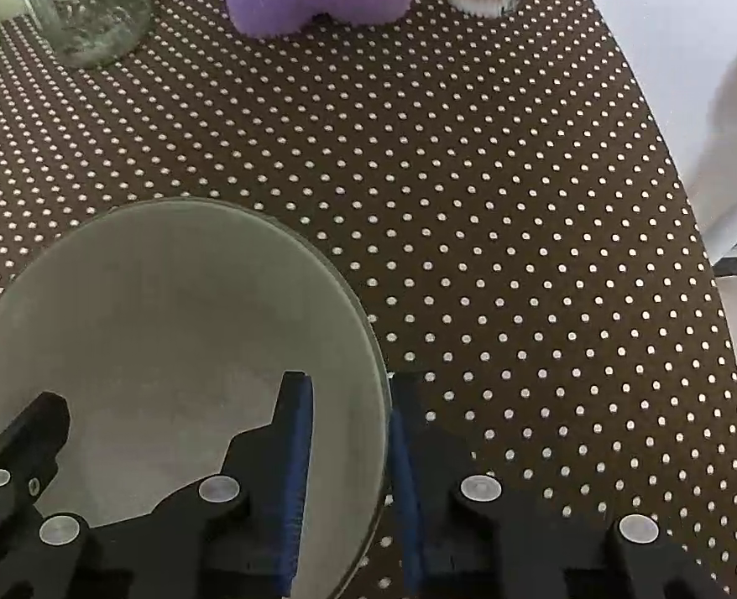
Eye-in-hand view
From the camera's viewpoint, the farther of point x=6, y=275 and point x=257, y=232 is point x=6, y=275.
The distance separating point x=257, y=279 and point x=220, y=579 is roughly 9 centimetres.
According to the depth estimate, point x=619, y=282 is 23 centimetres from the camera.
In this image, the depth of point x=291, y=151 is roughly 26 centimetres.
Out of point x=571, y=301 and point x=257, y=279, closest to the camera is point x=257, y=279.
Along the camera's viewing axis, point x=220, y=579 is 7 centimetres out.
